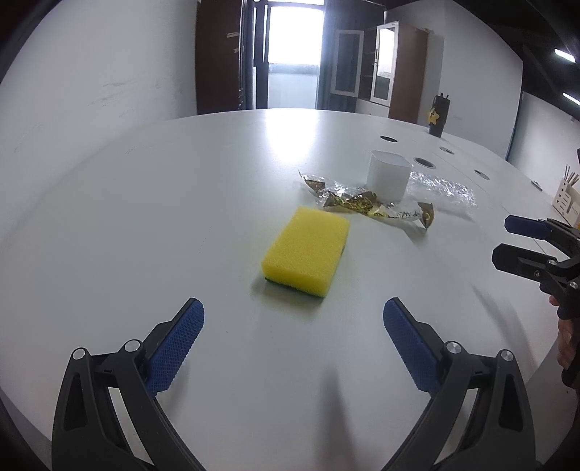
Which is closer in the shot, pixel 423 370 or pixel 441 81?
pixel 423 370

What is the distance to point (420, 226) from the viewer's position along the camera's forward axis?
0.26 meters

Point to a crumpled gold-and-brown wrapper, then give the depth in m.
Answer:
(366,201), 0.288 m

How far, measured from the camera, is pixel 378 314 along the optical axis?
168 millimetres

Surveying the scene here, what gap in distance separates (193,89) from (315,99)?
1.90 meters

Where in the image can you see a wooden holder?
(566,198)

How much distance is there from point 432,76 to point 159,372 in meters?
2.67

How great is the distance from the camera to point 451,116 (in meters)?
1.64

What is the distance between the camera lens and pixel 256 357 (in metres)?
0.14

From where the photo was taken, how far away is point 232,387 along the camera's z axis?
12.0cm

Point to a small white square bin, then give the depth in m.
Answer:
(389,180), 0.286 m

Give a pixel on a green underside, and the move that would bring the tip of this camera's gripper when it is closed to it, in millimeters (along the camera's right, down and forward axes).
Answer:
[306,255], offset (11, -22, 48)

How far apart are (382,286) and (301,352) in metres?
0.10

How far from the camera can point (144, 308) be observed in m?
0.16

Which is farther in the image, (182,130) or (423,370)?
(182,130)

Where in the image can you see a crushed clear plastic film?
(440,190)

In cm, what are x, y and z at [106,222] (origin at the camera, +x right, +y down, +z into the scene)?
(-27.4, -2.5, 24.2)

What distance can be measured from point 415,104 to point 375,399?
8.588 ft

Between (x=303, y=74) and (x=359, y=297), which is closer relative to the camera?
(x=359, y=297)

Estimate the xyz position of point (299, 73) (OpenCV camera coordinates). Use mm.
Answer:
(98, -2391, 2558)

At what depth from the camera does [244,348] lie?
0.14m

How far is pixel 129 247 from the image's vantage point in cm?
20.9
